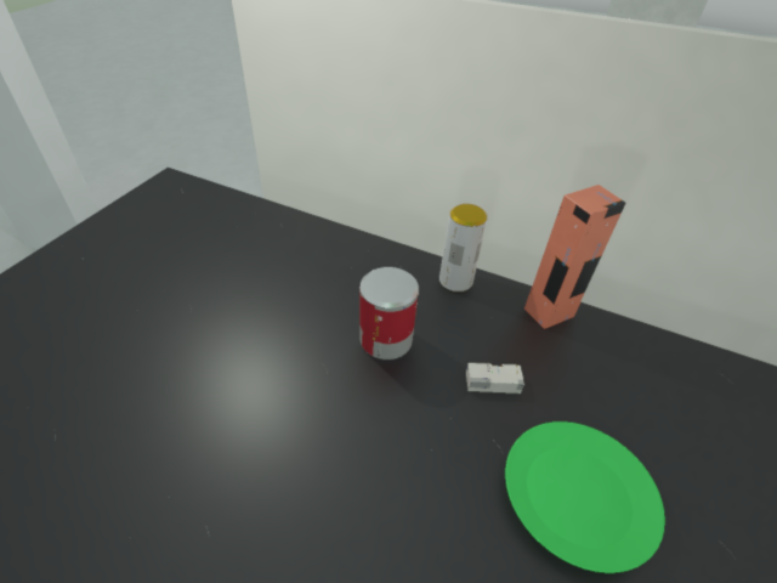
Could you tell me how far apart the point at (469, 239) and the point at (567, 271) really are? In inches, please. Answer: 5.3 inches.
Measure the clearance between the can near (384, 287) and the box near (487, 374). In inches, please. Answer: 3.2 inches.
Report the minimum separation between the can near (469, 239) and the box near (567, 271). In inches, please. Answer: 3.4 inches.
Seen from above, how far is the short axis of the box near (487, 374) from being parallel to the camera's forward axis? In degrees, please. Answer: 1°.
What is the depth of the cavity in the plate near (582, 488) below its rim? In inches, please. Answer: 0.5 inches.
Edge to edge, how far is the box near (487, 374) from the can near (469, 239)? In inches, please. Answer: 5.9 inches.
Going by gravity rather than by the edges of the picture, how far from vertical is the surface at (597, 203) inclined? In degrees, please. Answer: 89°.
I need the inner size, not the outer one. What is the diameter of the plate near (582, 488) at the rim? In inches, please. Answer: 6.2 inches.
